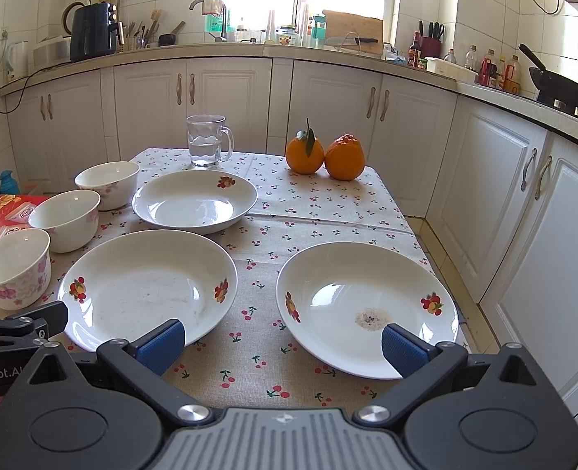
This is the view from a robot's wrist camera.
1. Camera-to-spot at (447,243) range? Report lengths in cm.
123.6
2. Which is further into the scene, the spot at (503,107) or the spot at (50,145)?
spot at (50,145)
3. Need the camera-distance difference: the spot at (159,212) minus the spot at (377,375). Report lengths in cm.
22.0
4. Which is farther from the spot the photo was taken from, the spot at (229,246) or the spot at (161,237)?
spot at (229,246)
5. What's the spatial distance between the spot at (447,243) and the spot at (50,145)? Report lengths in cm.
209.5
